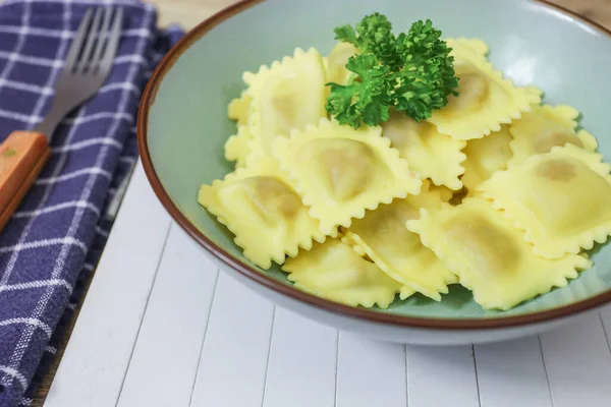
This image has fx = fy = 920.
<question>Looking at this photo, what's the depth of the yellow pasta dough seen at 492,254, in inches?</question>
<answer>12.4in</answer>
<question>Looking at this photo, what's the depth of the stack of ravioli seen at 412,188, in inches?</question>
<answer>12.9in</answer>
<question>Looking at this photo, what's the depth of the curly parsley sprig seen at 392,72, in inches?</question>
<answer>13.3in</answer>
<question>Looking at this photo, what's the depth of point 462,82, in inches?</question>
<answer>13.9in</answer>
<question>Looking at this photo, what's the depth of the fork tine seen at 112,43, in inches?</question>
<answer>17.8in</answer>
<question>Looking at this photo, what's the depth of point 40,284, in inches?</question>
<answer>13.6in</answer>
